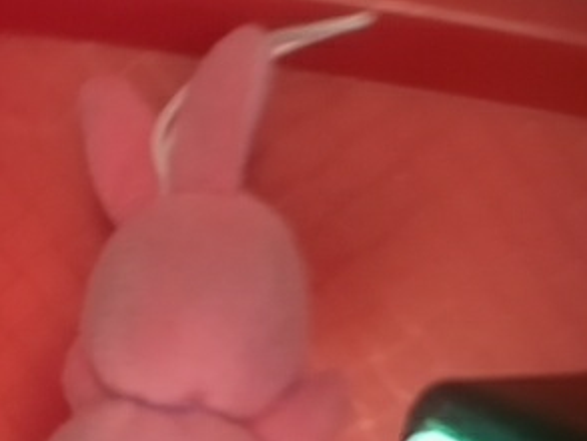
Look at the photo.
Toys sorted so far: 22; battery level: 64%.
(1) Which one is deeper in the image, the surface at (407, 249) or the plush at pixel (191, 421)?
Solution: surface at (407, 249)
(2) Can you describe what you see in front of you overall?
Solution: A pink, long-eared soft toy lies on a reddish surface, with a pale cord or loop running by its ears. A darker red band crosses the top of the view, and a dark object with a greenish glow shows at the lower right. The picture is rather blurry.
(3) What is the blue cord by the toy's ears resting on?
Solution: The cord is whitish, not blue; it runs by the ears.
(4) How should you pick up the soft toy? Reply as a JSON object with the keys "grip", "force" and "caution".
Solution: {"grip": "close around the middle of the head or body", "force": "gentle, as it looks soft and will squash", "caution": "avoid lifting it by an ear or by the cord"}
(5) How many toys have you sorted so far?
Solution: I have sorted 22 toys so far.
